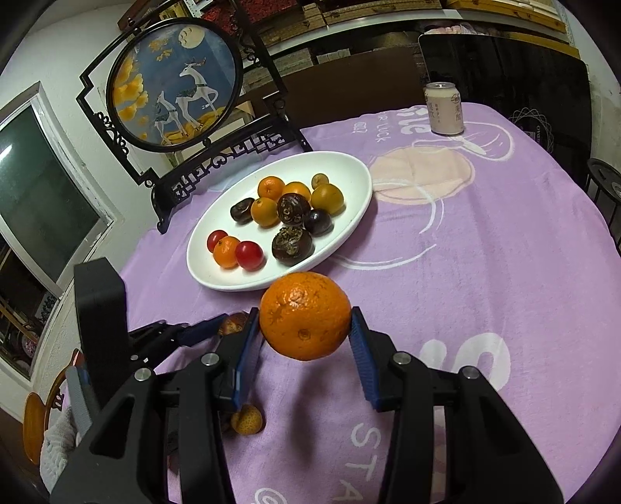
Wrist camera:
1. How much farther into the scene does point x=358, y=137 lie than point x=368, y=185?
Point x=358, y=137 is farther by 18.2 centimeters.
2. Quick one: how much further out is point x=417, y=126 than point x=316, y=330?
Close to 28.0 centimeters.
3. Give me the range from the camera to point x=326, y=394.
15.2 centimeters from the camera.
